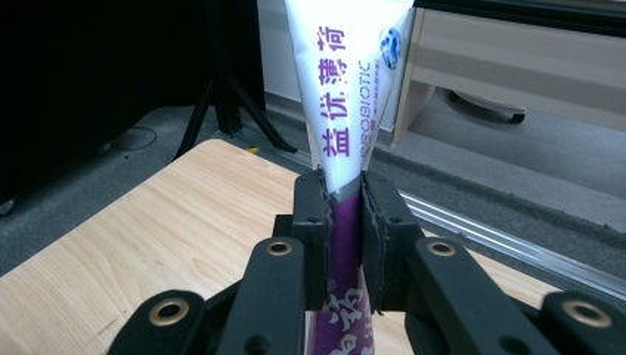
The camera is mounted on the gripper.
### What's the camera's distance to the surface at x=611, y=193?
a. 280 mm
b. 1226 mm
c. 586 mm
b.

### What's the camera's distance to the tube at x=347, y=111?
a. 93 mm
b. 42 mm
a.

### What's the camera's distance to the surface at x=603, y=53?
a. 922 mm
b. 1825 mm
a.

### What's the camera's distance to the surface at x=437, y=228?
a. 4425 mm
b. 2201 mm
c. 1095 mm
c.

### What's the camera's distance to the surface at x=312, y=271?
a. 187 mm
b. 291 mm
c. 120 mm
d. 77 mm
d.

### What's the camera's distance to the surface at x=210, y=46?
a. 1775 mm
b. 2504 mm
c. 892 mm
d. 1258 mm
d.

